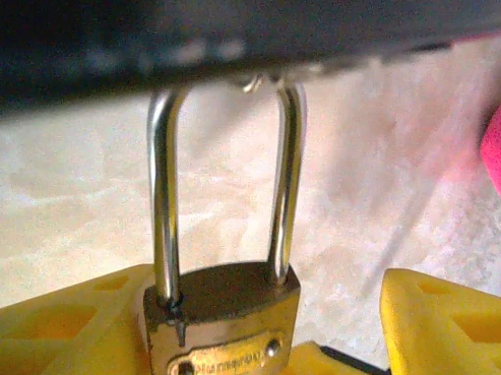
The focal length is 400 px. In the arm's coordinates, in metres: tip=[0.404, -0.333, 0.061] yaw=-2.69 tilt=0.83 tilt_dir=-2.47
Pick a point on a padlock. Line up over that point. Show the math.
Padlock: pixel (218, 321)
Spot straight below the gripper: (171, 223)
Offset right in the image ≈ -0.022 m (measured in the arm's xy plane; from this camera angle, the point appears right of the landing spot)
Offset up in the image ≈ 0.007 m (measured in the arm's xy plane; from this camera angle, the point appears below the landing spot)
Image right, in the arm's axes = (cos(yaw), sin(yaw)) = (cos(-2.69), sin(-2.69)) = (-0.900, -0.436)
Image up, in the arm's axes = (-sin(yaw), cos(yaw)) = (0.436, -0.900)
Move = offset right · image right + offset up · image up = -0.022 · (-0.900, -0.436) + 0.007 · (0.436, -0.900) = (0.023, 0.003) m
Target = tip + move = (0.404, -0.333) + (0.023, 0.003) = (0.427, -0.330) m
Distance to move = √(0.023² + 0.003²) = 0.023 m
Lined up already (within 0.02 m)? 0.023 ≥ 0.02, so no
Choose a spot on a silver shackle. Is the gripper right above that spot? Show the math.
Silver shackle: pixel (279, 237)
Spot straight below the gripper: (171, 223)
Offset right in the image ≈ -0.005 m (measured in the arm's xy plane; from this camera angle, the point appears right of the landing spot)
Offset up in the image ≈ 0.017 m (measured in the arm's xy plane; from this camera angle, the point appears below the landing spot)
Image right, in the arm's axes = (cos(yaw), sin(yaw)) = (cos(-2.69), sin(-2.69)) = (-0.900, -0.436)
Image up, in the arm's axes = (-sin(yaw), cos(yaw)) = (0.436, -0.900)
Move = offset right · image right + offset up · image up = -0.005 · (-0.900, -0.436) + 0.017 · (0.436, -0.900) = (0.012, -0.013) m
Target = tip + move = (0.404, -0.333) + (0.012, -0.013) = (0.416, -0.346) m
Distance to move = √(0.012² + (-0.013)²) = 0.018 m
Lined up (within 0.02 m)? 0.018 < 0.02, so yes
